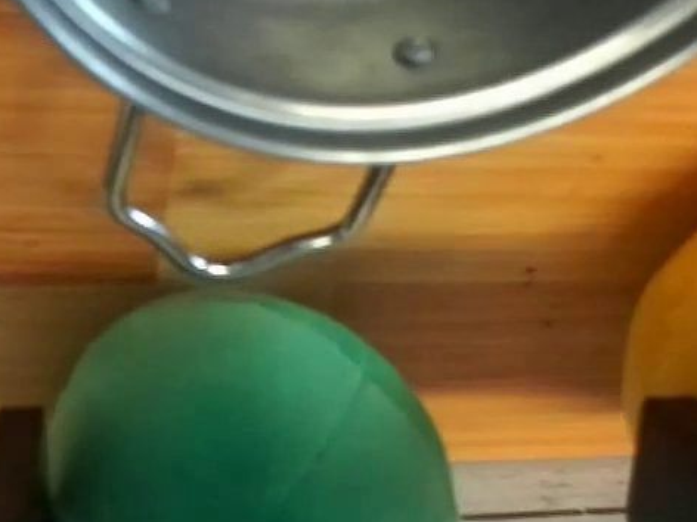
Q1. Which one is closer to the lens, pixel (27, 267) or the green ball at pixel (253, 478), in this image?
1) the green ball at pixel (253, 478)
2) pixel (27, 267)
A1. 1)

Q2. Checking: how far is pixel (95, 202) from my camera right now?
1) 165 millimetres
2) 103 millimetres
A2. 1)

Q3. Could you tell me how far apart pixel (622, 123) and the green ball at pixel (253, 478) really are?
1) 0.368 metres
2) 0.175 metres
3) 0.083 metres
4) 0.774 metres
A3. 3)

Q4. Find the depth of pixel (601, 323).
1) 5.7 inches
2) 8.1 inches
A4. 2)

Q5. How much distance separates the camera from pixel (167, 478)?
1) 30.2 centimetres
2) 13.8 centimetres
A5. 2)

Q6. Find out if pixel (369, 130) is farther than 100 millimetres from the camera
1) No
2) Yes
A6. 2)

